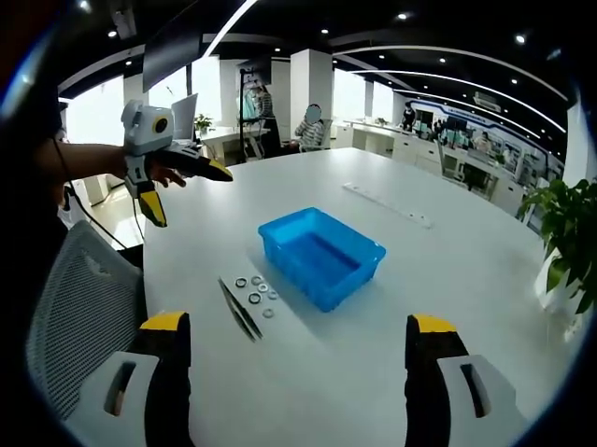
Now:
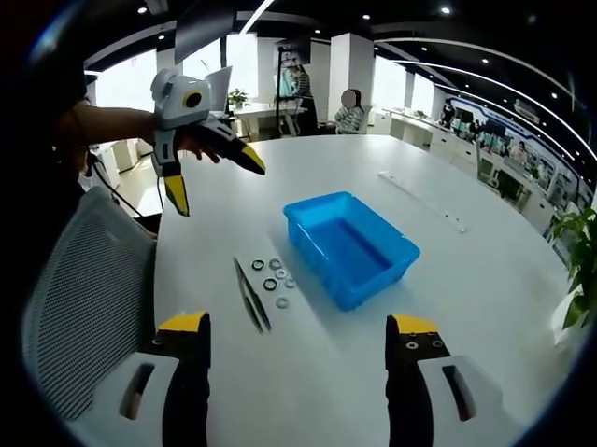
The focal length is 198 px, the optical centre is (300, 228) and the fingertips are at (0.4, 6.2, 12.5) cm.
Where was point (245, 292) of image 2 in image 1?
[233, 307]
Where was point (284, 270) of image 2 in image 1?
[265, 284]
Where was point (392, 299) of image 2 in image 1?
[366, 295]
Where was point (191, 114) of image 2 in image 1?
[160, 139]
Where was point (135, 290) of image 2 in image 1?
[129, 320]
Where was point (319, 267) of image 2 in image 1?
[297, 277]
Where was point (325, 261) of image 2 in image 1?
[301, 271]
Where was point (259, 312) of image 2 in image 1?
[249, 323]
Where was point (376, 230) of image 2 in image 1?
[345, 238]
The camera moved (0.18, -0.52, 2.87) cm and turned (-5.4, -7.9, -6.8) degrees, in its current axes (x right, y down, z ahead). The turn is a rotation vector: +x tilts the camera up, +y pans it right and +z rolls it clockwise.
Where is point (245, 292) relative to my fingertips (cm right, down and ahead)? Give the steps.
Same point in image 1: (233, 307)
Lens distortion: too large to triangulate
Estimated depth: about 22.9 cm
Right of the camera: about -6.8 cm
Down from the camera: about 7.9 cm
Offset = (right, down, depth) - fingertips = (-6.8, 7.9, 22.9) - (0.4, 6.2, 12.5) = (-7.2, 1.7, 10.4) cm
Is that point where the fingertips would close? no
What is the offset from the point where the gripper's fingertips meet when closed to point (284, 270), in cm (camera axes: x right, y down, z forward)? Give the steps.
Same point in image 1: (265, 284)
Lens distortion: small
Corrected for the turn = (265, 284) rotated by (5.4, 7.9, 6.8) degrees = (288, 261)
Disparity in y = 261 - 270 = -9 px, too small to triangulate
Estimated depth: about 26.0 cm
Right of the camera = (x - centre x) * depth / focal length = (284 - 300) * 26.0 / 198 = -2.1 cm
Down from the camera = (y - centre y) * depth / focal length = (270 - 228) * 26.0 / 198 = 5.5 cm
Offset = (right, down, depth) - fingertips = (-2.1, 5.5, 26.0) - (0.4, 6.2, 12.5) = (-2.5, -0.7, 13.5) cm
Is that point where the fingertips would close? no
